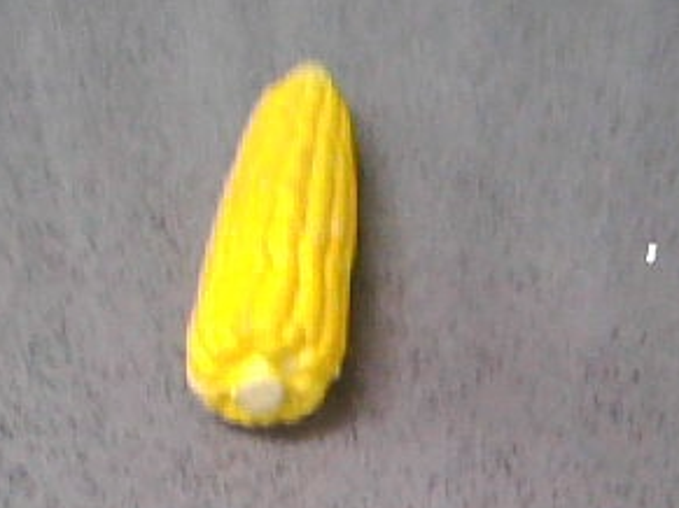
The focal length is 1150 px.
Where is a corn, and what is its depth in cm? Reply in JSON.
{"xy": [267, 327], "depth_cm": 33.1}
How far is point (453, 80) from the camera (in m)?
0.497
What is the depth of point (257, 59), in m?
0.510
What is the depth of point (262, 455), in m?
0.356
